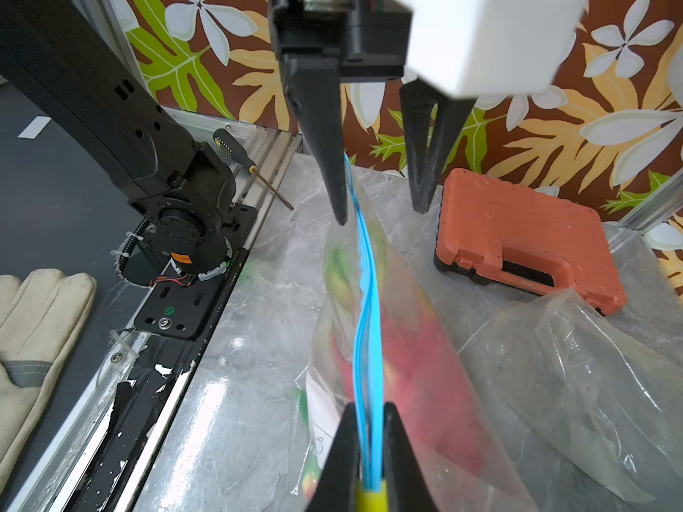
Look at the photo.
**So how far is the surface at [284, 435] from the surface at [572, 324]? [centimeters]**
roughly 30.0cm

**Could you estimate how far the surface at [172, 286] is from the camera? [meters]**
roughly 0.374m

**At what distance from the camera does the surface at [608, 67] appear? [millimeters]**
roughly 389mm

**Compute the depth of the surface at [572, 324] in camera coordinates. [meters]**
roughly 0.245m

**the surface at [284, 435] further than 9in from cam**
yep

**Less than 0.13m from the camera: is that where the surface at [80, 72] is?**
nope

